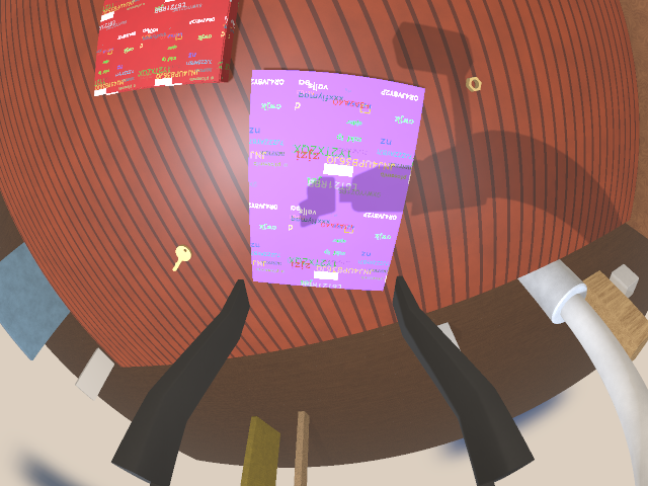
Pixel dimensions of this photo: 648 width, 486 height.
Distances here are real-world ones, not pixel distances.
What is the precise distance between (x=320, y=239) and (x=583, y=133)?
13.89 inches

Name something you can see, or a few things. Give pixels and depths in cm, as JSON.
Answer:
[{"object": "nut", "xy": [470, 84], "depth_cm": 18.2}, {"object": "key", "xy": [182, 255], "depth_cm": 27.4}, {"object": "book", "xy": [328, 175], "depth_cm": 21.6}]

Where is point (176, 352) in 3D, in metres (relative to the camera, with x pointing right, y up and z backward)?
(-0.248, -0.185, -0.373)

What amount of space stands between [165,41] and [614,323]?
2.548 meters

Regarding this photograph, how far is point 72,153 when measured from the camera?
0.683ft

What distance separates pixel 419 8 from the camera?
6.13 inches

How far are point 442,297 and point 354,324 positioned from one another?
0.118 meters

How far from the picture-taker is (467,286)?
0.984 feet

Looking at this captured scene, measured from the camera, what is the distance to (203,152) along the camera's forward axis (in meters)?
0.222

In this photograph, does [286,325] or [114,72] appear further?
[286,325]

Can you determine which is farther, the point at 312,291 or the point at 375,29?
the point at 312,291

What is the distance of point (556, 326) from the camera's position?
1.665 meters

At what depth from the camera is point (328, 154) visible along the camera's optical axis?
0.681 feet

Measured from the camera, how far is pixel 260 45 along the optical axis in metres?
0.176

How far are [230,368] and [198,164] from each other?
1.950 meters

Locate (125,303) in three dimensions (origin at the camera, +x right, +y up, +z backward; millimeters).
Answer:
(-307, -93, -322)

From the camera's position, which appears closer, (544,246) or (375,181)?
(375,181)

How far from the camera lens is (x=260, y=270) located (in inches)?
10.38
